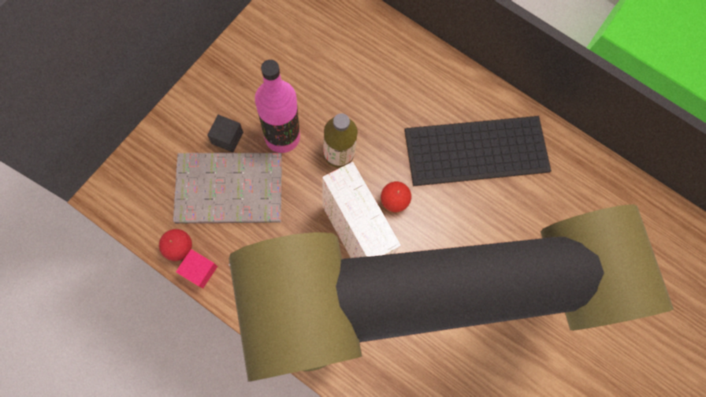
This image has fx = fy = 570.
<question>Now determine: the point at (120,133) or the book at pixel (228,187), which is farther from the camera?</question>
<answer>The point at (120,133)</answer>
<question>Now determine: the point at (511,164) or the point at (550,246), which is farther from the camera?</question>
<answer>The point at (511,164)</answer>
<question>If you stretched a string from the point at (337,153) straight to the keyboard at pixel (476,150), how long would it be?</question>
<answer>Approximately 30.8 centimetres</answer>
